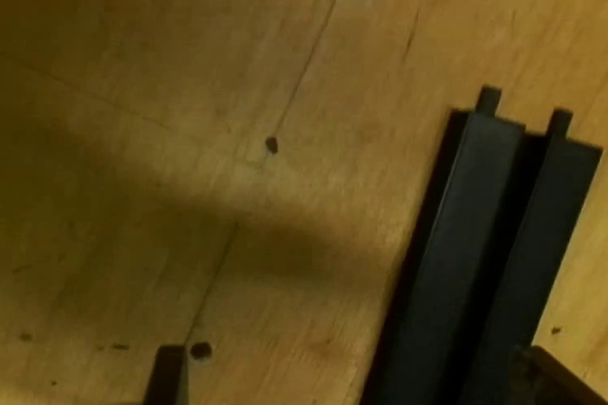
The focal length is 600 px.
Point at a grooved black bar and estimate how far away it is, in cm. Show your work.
Position in the image: (442, 269)
Edge pixels: (403, 263), (475, 286)
Span in pixels = √((475 - 403)² + (286 - 263)²) = 76 px
Actual span ≈ 3.2 cm
Distance = focal length × actual span / span in pixels = 600 × 3.2 / 76 = 25.3 cm
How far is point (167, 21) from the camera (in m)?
0.217
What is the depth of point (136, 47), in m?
0.218
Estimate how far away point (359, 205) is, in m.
0.249
